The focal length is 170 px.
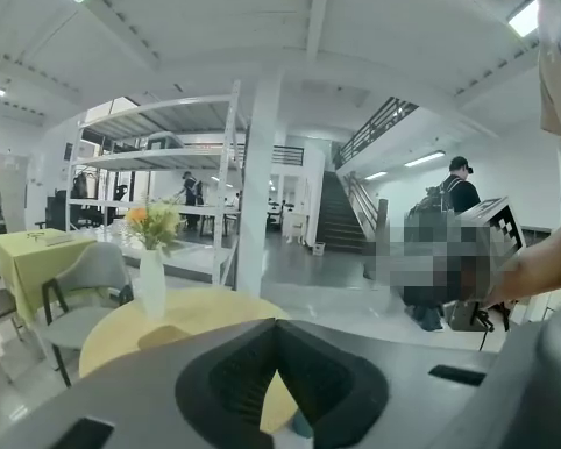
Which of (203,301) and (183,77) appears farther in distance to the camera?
(183,77)

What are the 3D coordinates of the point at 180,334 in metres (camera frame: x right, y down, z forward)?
(-0.246, 0.272, 0.355)

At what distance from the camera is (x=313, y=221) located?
3705 millimetres

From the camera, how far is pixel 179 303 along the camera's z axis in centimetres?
53.3

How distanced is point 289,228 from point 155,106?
12.136 ft

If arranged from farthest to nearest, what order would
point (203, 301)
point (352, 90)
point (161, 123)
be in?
point (352, 90) > point (161, 123) > point (203, 301)

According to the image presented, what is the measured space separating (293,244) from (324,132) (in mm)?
5418

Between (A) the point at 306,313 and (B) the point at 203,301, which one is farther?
(A) the point at 306,313

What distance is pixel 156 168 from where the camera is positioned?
1690 mm

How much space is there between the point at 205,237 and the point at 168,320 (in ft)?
12.202

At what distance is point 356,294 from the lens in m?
1.800

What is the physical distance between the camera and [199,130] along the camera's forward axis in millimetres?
1668

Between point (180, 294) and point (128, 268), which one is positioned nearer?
point (180, 294)

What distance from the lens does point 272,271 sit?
7.035 ft

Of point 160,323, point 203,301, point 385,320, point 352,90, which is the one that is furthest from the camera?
point 352,90

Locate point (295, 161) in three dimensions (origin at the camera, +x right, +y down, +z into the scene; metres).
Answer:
(0.611, -2.659, 7.103)

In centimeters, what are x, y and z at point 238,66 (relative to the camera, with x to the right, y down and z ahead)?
(-45.5, -173.2, 151.6)

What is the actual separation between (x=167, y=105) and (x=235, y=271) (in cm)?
162.5

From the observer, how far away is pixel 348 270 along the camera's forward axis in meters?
2.458

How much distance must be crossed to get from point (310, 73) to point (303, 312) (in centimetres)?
263.6

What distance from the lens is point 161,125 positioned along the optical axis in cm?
146.2

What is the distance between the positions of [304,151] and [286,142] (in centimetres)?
86.8

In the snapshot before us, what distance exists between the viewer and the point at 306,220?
426.9 cm
